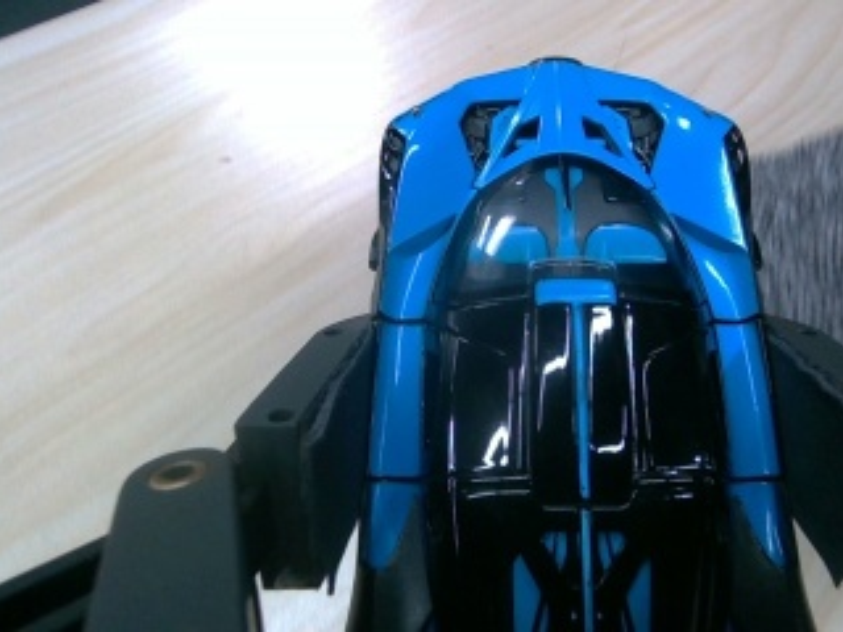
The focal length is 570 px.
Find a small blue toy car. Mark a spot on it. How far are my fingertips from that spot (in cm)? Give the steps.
Where the fingertips would meet: at (557, 354), depth: about 11.4 cm
Small blue toy car: at (575, 509), depth: about 7.5 cm
Forward = object depth - fingertip depth = 7.5 - 11.4 = -3.9 cm
Right of the fingertips: about -0.1 cm
Down from the fingertips: about 1.8 cm
Distance = sqrt(forward^2 + right^2 + down^2) = sqrt((-3.9)^2 + (-0.1)^2 + 1.8^2) = 4.3 cm
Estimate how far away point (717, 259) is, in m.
0.084
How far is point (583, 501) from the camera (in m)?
0.075
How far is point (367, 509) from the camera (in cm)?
7.8
